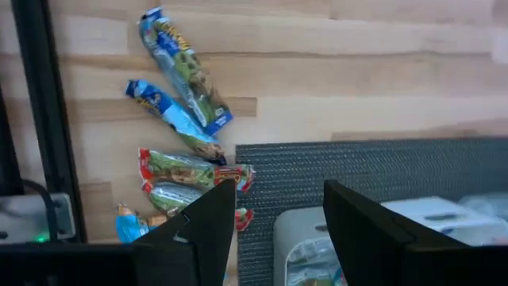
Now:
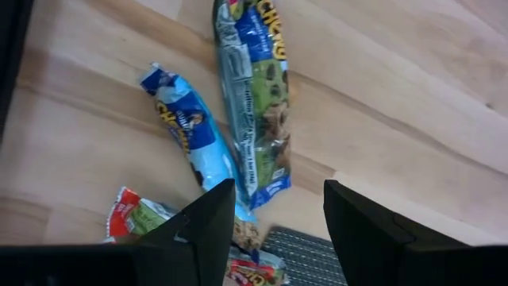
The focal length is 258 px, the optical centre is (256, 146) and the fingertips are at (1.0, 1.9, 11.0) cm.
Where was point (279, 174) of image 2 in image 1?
[220, 112]
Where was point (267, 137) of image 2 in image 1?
[199, 92]
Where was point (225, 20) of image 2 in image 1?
[149, 43]
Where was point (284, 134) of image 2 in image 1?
[209, 87]
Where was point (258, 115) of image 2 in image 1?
[188, 82]
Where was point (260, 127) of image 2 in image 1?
[192, 88]
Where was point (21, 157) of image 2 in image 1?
[85, 160]
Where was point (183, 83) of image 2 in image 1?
[143, 82]
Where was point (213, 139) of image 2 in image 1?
[171, 103]
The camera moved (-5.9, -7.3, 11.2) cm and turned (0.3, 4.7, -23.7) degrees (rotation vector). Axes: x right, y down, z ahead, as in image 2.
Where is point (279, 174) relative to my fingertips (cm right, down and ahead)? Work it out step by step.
In image 1: (220, 112)
Lens distortion: small
Without the rotation = (220, 112) rotated by (-0.3, -4.7, 23.7) degrees = (216, 97)
Disparity in y = 97 − 174 = -77 px
Pixels from centre = 97 − 146 = -49 px
Depth = (focal length × move down − pixels from centre × move ahead) ÷ disparity = (258 × (-7.3) − (-49) × 11.2) ÷ (-77) = (-1883.4 − (-548.8)) ÷ (-77) = -1334.6 ÷ (-77) = 17.3 cm
Right of the camera = (x − centre x) × depth ÷ focal length = (279 − 256) × 17.3 ÷ 258 = 1.5 cm
Down from the camera = (y − centre y) × depth ÷ focal length = (174 − 146) × 17.3 ÷ 258 = 1.9 cm
From the fingertips = (right, down, depth) − fingertips = (1.5, 1.9, 17.3) − (1.0, 1.9, 11.0) = (0.5, 0.0, 6.3) cm
Is that point where the fingertips would close? no
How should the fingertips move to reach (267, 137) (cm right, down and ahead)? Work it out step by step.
In image 1: (199, 92)
Lens distortion: small
Without the rotation = (199, 92) rotated by (-0.3, -4.7, 23.7) degrees = (204, 69)
Disparity in y = 69 − 137 = -68 px
Pixels from centre = 69 − 146 = -77 px
Depth = (focal length × move down − pixels from centre × move ahead) ÷ disparity = (258 × (-7.3) − (-77) × 11.2) ÷ (-68) = (-1883.4 − (-862.4)) ÷ (-68) = -1021 ÷ (-68) = 15.0 cm
Right of the camera = (x − centre x) × depth ÷ focal length = (267 − 256) × 15.0 ÷ 258 = 0.6 cm
Down from the camera = (y − centre y) × depth ÷ focal length = (137 − 146) × 15.0 ÷ 258 = -0.5 cm
From the fingertips = (right, down, depth) − fingertips = (0.6, -0.5, 15.0) − (1.0, 1.9, 11.0) = (-0.4, -2.4, 4.0) cm
Is that point where the fingertips would close? no
